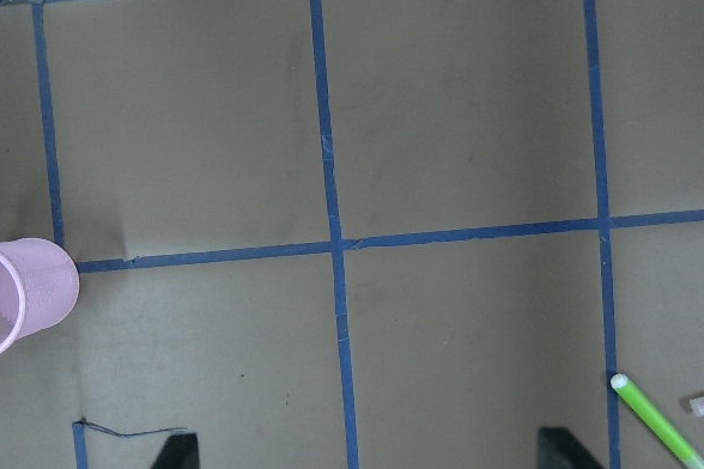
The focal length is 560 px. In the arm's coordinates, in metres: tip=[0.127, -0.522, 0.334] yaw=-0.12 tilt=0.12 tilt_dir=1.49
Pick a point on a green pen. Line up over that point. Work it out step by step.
Green pen: at (623, 385)
Where the gripper would land: (340, 310)
Error right in the image ~ 0.246 m
Error up in the image ~ -0.071 m
Image right, in the arm's axes = (cos(yaw), sin(yaw)) = (cos(-0.12), sin(-0.12)) = (0.993, -0.120)
Image up, in the arm's axes = (-sin(yaw), cos(yaw)) = (0.120, 0.993)
Move = error right * image right + error up * image up = 0.246 * (0.993, -0.120) + (-0.071) * (0.120, 0.993) = (0.236, -0.100) m
Target = tip + move = (0.127, -0.522) + (0.236, -0.100) = (0.363, -0.622) m
Distance to move = sqrt(0.236**2 + (-0.100)**2) = 0.256 m
Lined up to begin with (within 0.02 m)? 0.256 >= 0.02, so no
